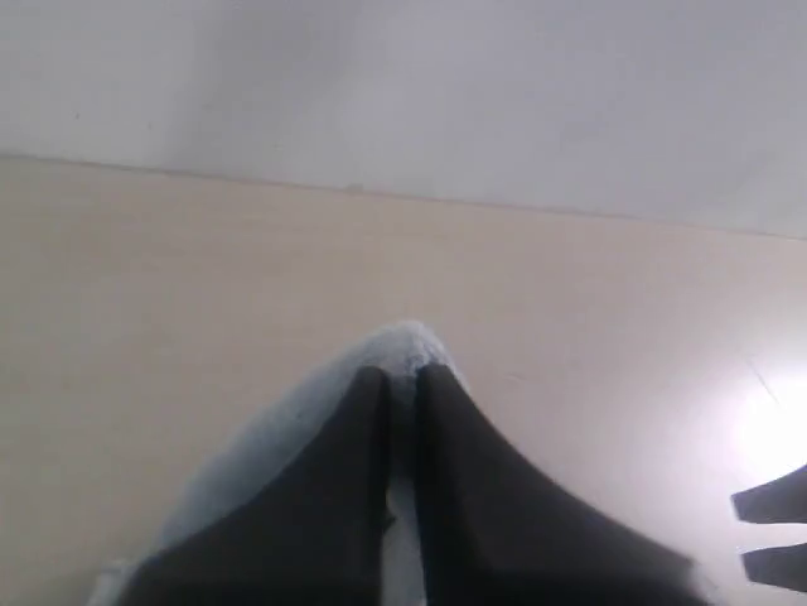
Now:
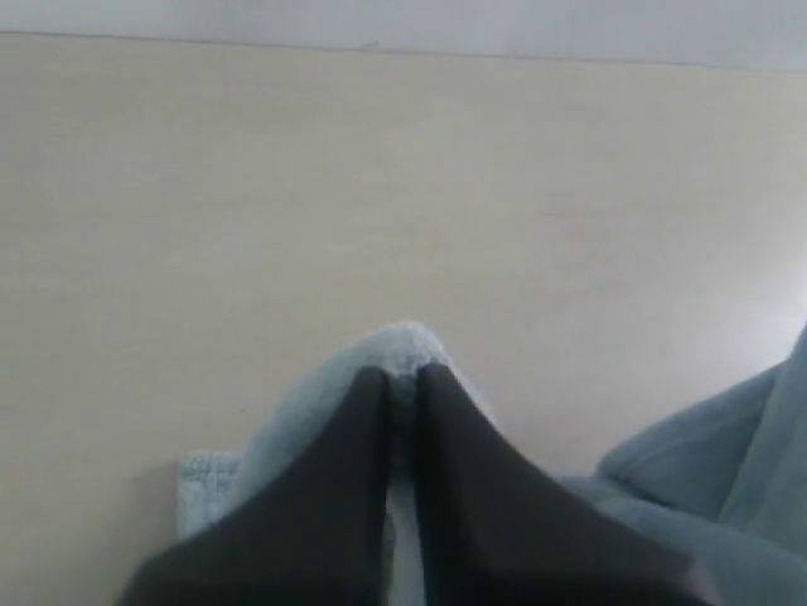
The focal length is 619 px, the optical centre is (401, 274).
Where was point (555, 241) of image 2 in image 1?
[531, 400]
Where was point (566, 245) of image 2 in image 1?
[541, 404]
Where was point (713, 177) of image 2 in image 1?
[662, 331]
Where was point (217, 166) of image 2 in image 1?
[198, 310]
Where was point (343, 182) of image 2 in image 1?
[327, 331]
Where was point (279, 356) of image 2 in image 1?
hidden
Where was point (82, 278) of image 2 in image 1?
[41, 451]
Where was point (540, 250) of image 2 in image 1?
[517, 410]
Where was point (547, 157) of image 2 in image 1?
[519, 306]
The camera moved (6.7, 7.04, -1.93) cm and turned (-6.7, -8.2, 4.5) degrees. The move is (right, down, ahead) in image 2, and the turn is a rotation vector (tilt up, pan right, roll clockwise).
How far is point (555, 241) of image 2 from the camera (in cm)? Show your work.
In image 1: (531, 400)
Lens distortion: small
With the camera's turn undone = (531, 400) rotated by (6.7, 8.2, -4.5) degrees = (631, 315)
Shift in x = 631 - 555 = 76 px
Pixels from centre = 631 - 401 = 230 px
Depth = (focal length * move right - pixels from centre * move ahead) / shift = (619 * 6.7 - 230 * (-1.93)) / 76 = (4147.3 - (-443.9)) / 76 = 4591.2 / 76 = 60.4 cm
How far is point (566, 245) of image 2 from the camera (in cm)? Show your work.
In image 1: (541, 404)
Lens distortion: small
With the camera's turn undone = (541, 404) rotated by (6.7, 8.2, -4.5) degrees = (642, 319)
Shift in x = 642 - 566 = 76 px
Pixels from centre = 642 - 401 = 241 px
Depth = (focal length * move right - pixels from centre * move ahead) / shift = (619 * 6.7 - 241 * (-1.93)) / 76 = (4147.3 - (-465.13)) / 76 = 4612.43 / 76 = 60.7 cm
